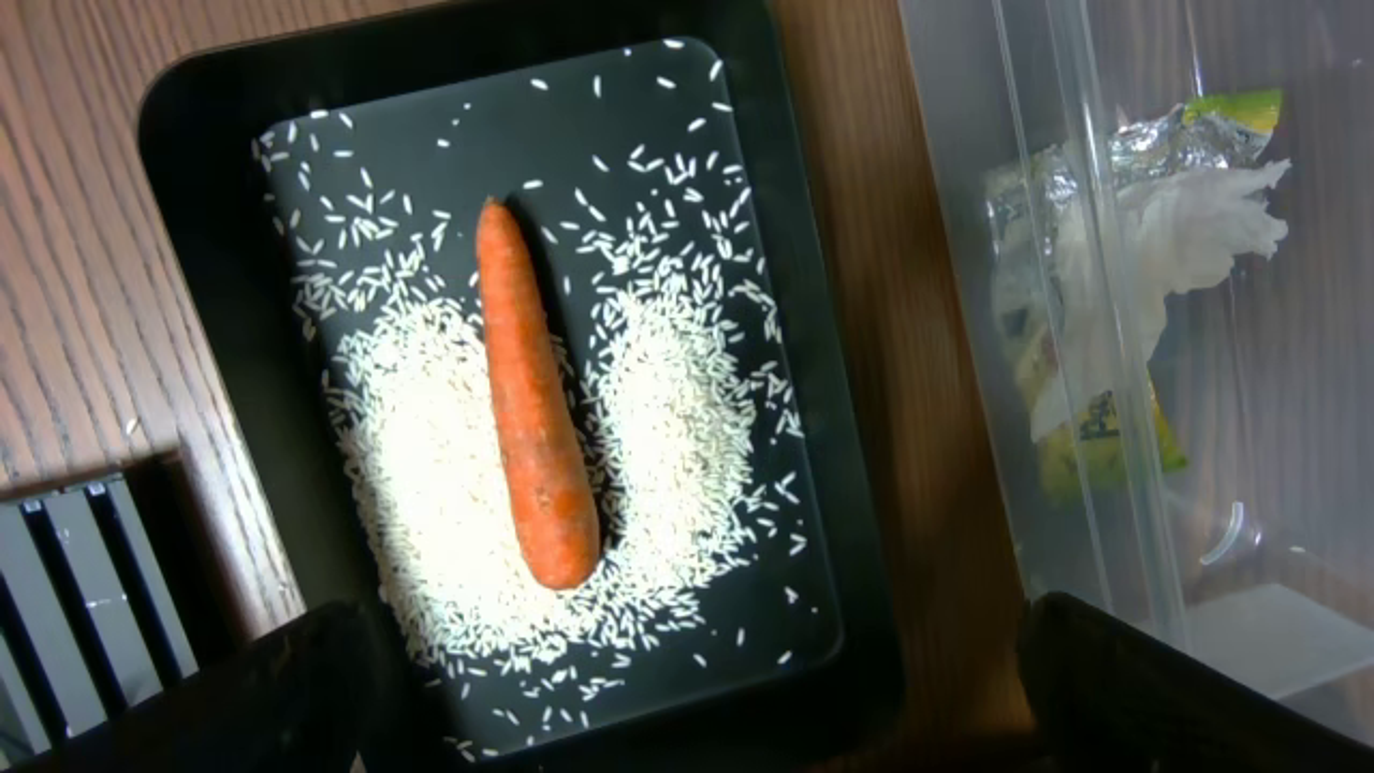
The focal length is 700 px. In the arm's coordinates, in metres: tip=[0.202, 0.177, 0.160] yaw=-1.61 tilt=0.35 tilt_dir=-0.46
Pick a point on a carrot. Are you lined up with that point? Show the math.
Carrot: at (542, 454)
Spot straight below the gripper: (620, 416)
Error right in the image ≈ -0.028 m
Error up in the image ≈ -0.010 m
Image right, in the arm's axes = (cos(yaw), sin(yaw)) = (cos(-1.61), sin(-1.61)) = (-0.039, -0.999)
Image up, in the arm's axes = (-sin(yaw), cos(yaw)) = (0.999, -0.039)
Move = error right · image right + error up · image up = -0.028 · (-0.039, -0.999) + (-0.010) · (0.999, -0.039) = (-0.009, 0.028) m
New position = tip + move = (0.202, 0.177) + (-0.009, 0.028) = (0.193, 0.205) m
Length of the move = √((-0.009)² + 0.028²) = 0.029 m
Lined up (within 0.02 m)? 0.029 ≥ 0.02, so no
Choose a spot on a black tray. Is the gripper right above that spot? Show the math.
Black tray: at (230, 93)
Spot straight below the gripper: (620, 416)
Error right in the image ≈ -0.121 m
Error up in the image ≈ 0.105 m
Image right, in the arm's axes = (cos(yaw), sin(yaw)) = (cos(-1.61), sin(-1.61)) = (-0.039, -0.999)
Image up, in the arm's axes = (-sin(yaw), cos(yaw)) = (0.999, -0.039)
Move = error right · image right + error up · image up = -0.121 · (-0.039, -0.999) + 0.105 · (0.999, -0.039) = (0.110, 0.117) m
New position = tip + move = (0.202, 0.177) + (0.110, 0.117) = (0.312, 0.294) m
Length of the move = √(0.110² + 0.117²) = 0.161 m
Lined up (within 0.02 m)? 0.161 ≥ 0.02, so no
